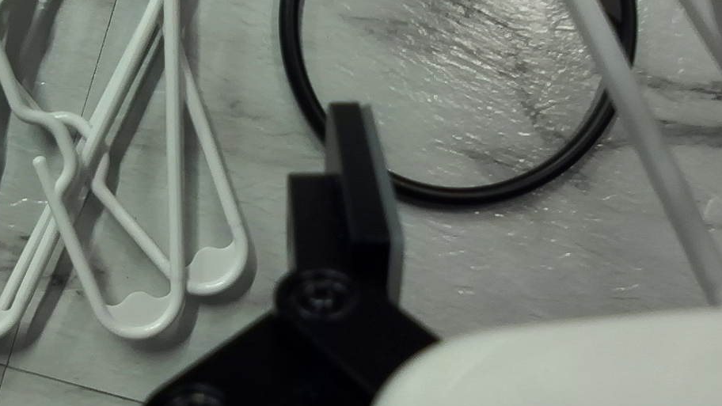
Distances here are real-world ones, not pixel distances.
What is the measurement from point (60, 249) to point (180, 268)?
0.052 meters

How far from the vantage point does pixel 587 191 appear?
0.398 meters

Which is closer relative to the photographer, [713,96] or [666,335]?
[666,335]

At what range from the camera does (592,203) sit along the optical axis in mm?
399

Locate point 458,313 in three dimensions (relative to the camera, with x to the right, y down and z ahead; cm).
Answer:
(4.2, 4.8, 38.8)

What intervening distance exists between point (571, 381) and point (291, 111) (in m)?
0.298

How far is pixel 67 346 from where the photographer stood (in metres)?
0.351

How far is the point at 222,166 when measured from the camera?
1.175 feet

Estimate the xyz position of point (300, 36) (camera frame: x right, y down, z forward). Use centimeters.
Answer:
(-2.6, -7.3, 36.3)

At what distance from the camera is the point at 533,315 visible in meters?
0.396

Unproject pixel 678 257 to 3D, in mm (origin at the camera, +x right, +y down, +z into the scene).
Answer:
(144, 24, 411)

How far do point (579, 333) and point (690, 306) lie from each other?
359 mm

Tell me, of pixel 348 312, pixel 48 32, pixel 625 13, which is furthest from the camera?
pixel 625 13

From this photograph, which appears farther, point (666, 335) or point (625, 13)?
point (625, 13)

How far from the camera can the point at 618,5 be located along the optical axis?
0.390m

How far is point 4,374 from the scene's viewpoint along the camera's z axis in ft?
1.135

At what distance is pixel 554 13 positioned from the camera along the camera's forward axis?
389 mm

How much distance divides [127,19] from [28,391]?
16.4 centimetres

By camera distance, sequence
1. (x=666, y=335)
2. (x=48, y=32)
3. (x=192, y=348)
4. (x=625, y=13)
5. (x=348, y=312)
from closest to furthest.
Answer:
(x=666, y=335) < (x=348, y=312) < (x=48, y=32) < (x=192, y=348) < (x=625, y=13)

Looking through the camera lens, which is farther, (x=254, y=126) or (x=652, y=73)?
(x=652, y=73)

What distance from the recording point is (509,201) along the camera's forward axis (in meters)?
0.388

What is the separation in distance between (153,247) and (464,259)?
13.8 cm

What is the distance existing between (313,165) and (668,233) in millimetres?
168
